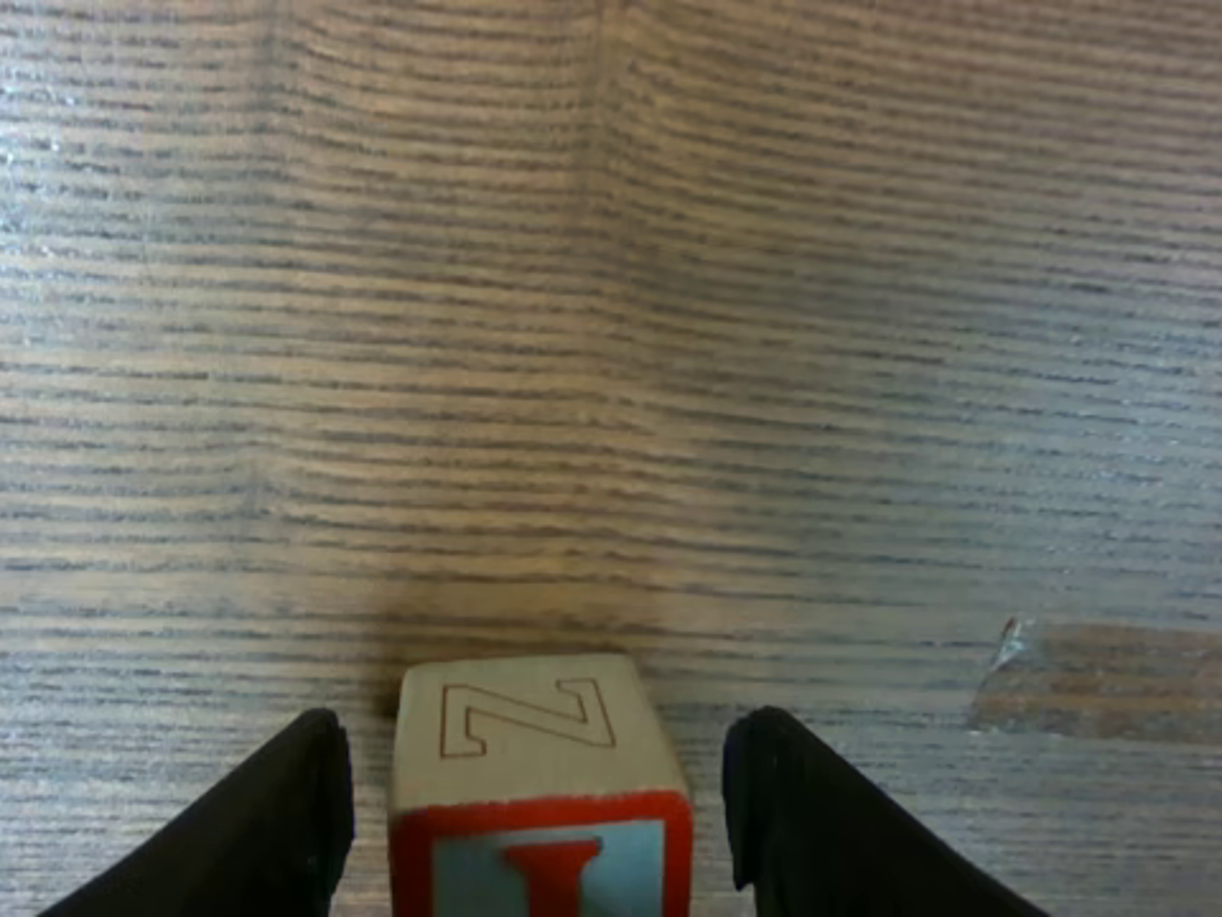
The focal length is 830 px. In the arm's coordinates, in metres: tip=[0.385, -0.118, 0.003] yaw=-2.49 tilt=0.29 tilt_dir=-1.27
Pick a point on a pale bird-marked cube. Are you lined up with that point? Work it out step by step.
Pale bird-marked cube: at (540, 801)
Where the gripper would land: (545, 754)
Gap right in the image: about -0.002 m
Gap up in the image: about 0.003 m
Image right, in the arm's axes = (cos(yaw), sin(yaw)) = (cos(-2.49), sin(-2.49)) = (-0.795, -0.606)
Image up, in the arm's axes = (-sin(yaw), cos(yaw)) = (0.606, -0.795)
Move = gap right * image right + gap up * image up = -0.002 * (-0.795, -0.606) + 0.003 * (0.606, -0.795) = (0.003, -0.001) m
New position = tip + move = (0.385, -0.118) + (0.003, -0.001) = (0.388, -0.119) m
Distance to move = sqrt(0.003^2 + (-0.001)^2) = 0.003 m
Lined up (within 0.02 m)? 0.003 < 0.02, so yes
